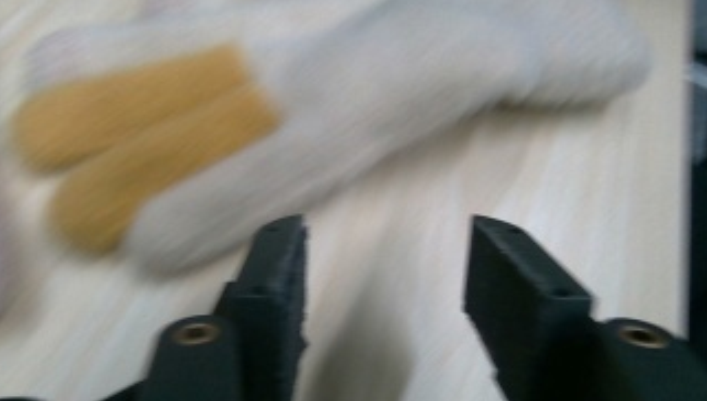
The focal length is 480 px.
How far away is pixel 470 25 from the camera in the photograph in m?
0.136

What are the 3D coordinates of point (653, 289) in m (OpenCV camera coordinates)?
(0.093, 0.028, 0.148)

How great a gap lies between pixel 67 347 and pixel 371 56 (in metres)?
0.107

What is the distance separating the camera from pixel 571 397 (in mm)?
72

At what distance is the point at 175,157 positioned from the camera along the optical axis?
12.4cm

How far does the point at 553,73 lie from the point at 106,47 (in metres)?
0.138

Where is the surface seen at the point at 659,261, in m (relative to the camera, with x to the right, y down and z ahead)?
(0.098, 0.020, 0.153)

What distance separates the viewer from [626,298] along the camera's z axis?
0.145m

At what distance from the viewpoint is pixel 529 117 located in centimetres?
17.1

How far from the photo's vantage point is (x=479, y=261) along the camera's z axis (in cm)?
9.3

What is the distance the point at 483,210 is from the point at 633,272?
0.167ft

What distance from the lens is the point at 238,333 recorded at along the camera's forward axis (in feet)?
0.228

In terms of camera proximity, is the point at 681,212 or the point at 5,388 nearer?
the point at 5,388

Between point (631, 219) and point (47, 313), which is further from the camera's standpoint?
point (631, 219)

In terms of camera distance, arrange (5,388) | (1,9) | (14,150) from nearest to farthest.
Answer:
1. (5,388)
2. (14,150)
3. (1,9)

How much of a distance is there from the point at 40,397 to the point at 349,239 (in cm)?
8.5

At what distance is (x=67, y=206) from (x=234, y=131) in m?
0.045

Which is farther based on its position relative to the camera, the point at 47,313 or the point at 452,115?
the point at 452,115

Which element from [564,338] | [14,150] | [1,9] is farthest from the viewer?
[1,9]

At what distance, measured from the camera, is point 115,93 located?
13.2 cm

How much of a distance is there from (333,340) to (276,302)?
0.059m

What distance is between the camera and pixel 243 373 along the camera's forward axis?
70 millimetres

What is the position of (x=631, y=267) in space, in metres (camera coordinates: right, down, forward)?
(0.087, 0.021, 0.150)
